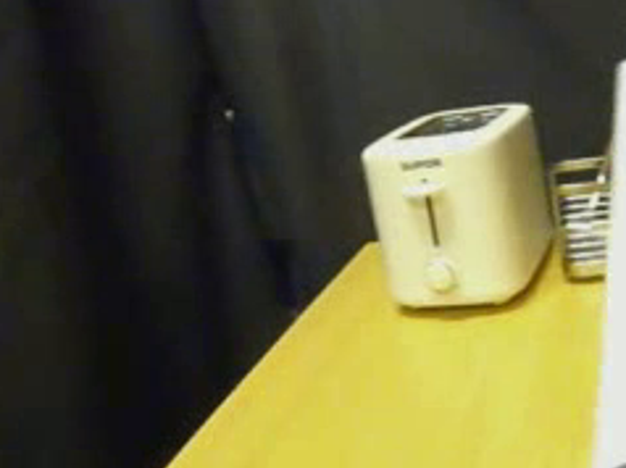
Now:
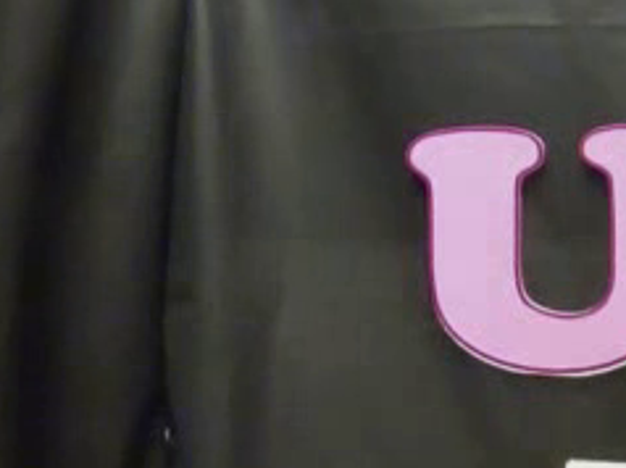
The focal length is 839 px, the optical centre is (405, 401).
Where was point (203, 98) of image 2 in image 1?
out of view
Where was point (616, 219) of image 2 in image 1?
out of view
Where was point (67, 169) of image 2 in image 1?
out of view
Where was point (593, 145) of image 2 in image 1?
out of view
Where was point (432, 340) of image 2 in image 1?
out of view
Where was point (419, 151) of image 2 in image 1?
out of view
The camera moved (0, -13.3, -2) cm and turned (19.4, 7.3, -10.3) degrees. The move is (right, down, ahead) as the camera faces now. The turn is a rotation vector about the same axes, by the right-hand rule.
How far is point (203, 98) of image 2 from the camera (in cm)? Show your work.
Match in image 1: out of view, so can't triangulate
Depth by eye ≈ 92.1 cm
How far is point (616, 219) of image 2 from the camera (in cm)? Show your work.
Match in image 1: out of view, so can't triangulate
Depth by eye ≈ 83.3 cm
